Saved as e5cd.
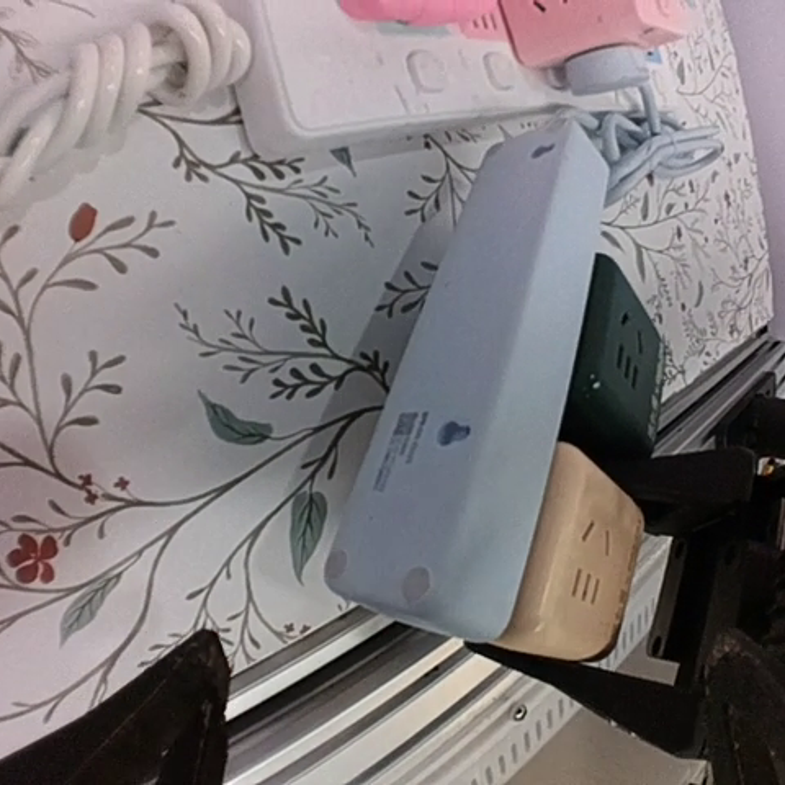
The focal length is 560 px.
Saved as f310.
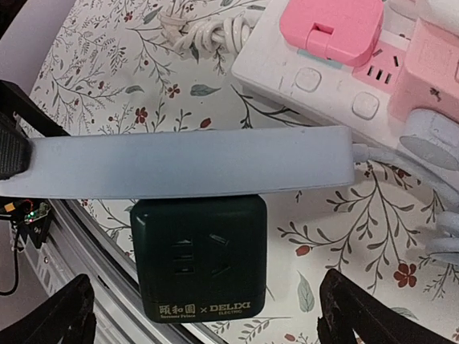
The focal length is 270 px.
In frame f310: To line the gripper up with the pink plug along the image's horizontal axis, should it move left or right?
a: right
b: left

a

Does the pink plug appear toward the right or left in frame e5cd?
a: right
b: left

a

